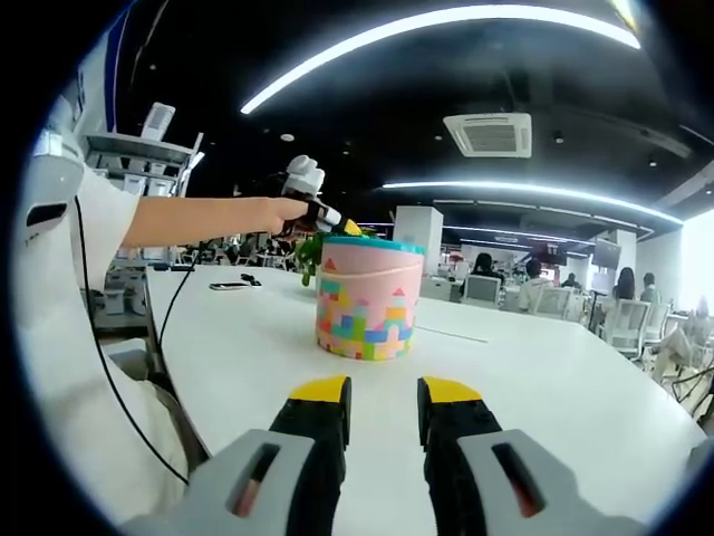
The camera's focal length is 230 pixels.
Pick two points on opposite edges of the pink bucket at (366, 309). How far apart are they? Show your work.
Real span ~ 17.9 cm
Opposite edges: (317, 294), (416, 303)
Span in pixels = sqrt((416 - 317)**2 + (303 - 294)**2) = 99 px
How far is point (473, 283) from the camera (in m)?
2.623
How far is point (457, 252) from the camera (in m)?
5.594
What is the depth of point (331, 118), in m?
2.591
